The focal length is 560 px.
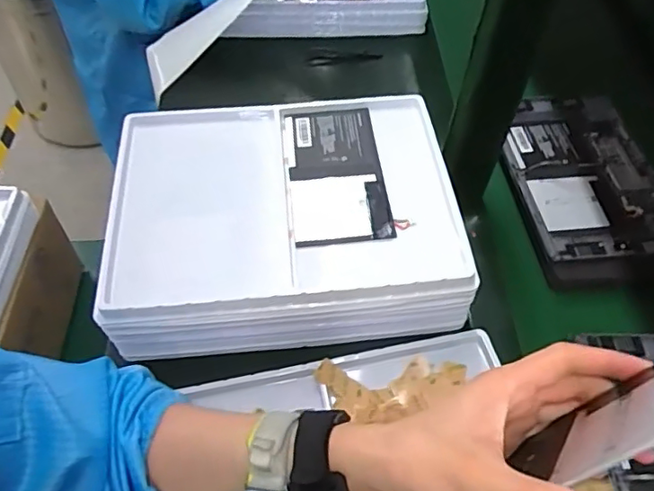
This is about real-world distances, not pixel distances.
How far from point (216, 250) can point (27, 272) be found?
32.3 centimetres

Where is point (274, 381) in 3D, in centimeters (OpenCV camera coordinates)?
(-4.7, 12.3, 50.5)

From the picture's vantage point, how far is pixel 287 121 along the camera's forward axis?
60.0 cm

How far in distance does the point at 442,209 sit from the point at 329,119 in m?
0.161

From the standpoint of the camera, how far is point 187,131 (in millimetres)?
597

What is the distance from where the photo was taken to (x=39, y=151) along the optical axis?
5.968 feet

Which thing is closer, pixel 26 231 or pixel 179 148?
pixel 179 148

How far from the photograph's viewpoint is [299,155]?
573 mm

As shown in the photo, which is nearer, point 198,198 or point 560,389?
point 560,389

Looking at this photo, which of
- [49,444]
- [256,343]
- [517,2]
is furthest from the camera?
[256,343]

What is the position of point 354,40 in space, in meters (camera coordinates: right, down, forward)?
(0.040, -0.300, 0.822)

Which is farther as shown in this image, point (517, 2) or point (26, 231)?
point (26, 231)

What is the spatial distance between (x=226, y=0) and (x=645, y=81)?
0.763 metres

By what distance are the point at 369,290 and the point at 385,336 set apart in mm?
81

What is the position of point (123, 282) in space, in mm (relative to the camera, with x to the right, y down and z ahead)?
(-189, 35, 520)

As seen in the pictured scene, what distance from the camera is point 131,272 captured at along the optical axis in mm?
527

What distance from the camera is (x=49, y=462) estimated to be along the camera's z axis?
0.346 meters

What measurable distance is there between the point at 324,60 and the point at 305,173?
325 millimetres

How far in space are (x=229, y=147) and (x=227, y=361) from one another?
0.221m

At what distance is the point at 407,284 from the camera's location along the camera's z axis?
1.553 feet

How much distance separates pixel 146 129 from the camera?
1.948 feet

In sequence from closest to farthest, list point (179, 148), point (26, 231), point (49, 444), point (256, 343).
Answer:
point (49, 444) < point (256, 343) < point (179, 148) < point (26, 231)

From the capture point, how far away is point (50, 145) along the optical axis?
1822 millimetres
